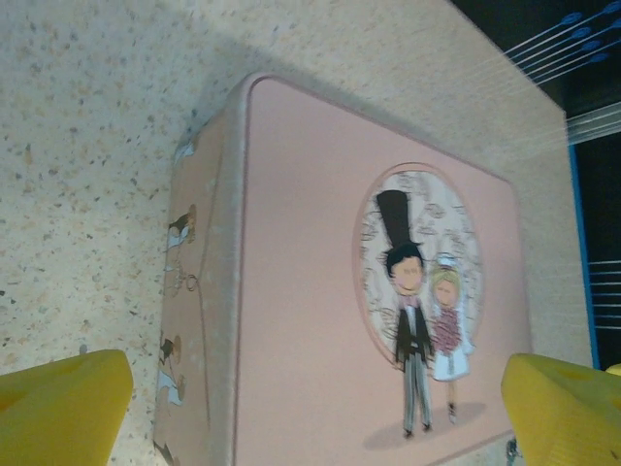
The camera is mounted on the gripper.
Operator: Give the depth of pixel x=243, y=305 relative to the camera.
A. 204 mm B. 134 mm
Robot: B
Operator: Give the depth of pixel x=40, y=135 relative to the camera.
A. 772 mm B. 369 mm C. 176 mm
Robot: C
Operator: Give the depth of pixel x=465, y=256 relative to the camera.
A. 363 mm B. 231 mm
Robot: B
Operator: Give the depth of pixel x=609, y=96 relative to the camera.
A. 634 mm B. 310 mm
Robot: A
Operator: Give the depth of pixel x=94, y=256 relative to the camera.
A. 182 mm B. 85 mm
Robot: A
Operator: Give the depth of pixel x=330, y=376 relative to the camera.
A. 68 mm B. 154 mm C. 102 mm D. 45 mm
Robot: B
